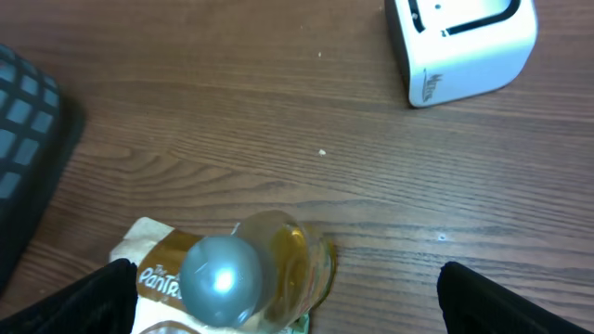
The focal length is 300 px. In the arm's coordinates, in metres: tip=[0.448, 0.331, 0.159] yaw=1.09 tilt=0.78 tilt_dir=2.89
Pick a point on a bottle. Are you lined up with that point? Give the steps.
Bottle: pixel (297, 259)
Where the gripper would land if lowered vertically: (335, 270)
Gap right in the image ~ -0.009 m
Gap up in the image ~ 0.006 m
Image right, in the arm's axes = (cos(yaw), sin(yaw)) = (cos(1.09), sin(1.09)) = (0.462, 0.887)
Image up, in the arm's axes = (-sin(yaw), cos(yaw)) = (-0.887, 0.462)
Move = gap right * image right + gap up * image up = -0.009 * (0.462, 0.887) + 0.006 * (-0.887, 0.462) = (-0.009, -0.005) m
Goal = tip + move = (0.448, 0.331) + (-0.009, -0.005) = (0.439, 0.326) m
Distance to move = sqrt((-0.009)**2 + (-0.005)**2) = 0.010 m
Lined up (within 0.02 m)? 0.010 < 0.02, so yes
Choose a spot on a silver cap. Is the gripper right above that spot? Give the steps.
Silver cap: pixel (223, 277)
Where the gripper would land if lowered vertically: (335, 270)
Gap right in the image ~ -0.022 m
Gap up in the image ~ 0.000 m
Image right, in the arm's axes = (cos(yaw), sin(yaw)) = (cos(1.09), sin(1.09)) = (0.462, 0.887)
Image up, in the arm's axes = (-sin(yaw), cos(yaw)) = (-0.887, 0.462)
Move = gap right * image right + gap up * image up = -0.022 * (0.462, 0.887) + 0.000 * (-0.887, 0.462) = (-0.010, -0.020) m
Goal = tip + move = (0.448, 0.331) + (-0.010, -0.020) = (0.438, 0.311) m
Distance to move = sqrt((-0.010)**2 + (-0.020)**2) = 0.022 m
Lined up (within 0.02 m)? 0.022 >= 0.02, so no
